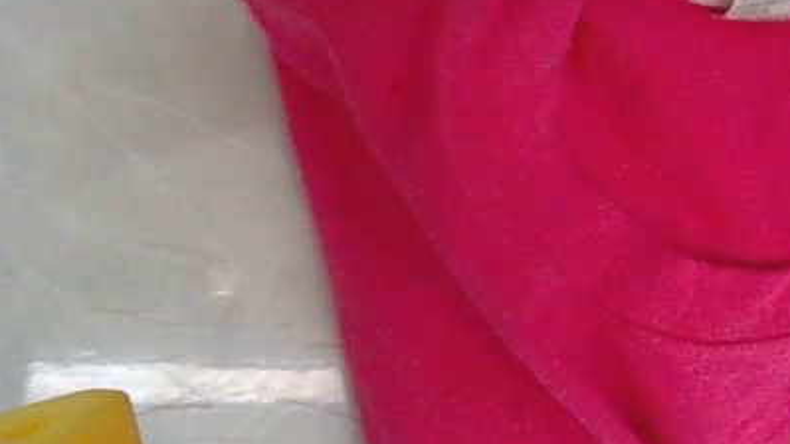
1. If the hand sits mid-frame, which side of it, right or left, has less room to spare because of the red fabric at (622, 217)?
Right.
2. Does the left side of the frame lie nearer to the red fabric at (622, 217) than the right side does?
No.
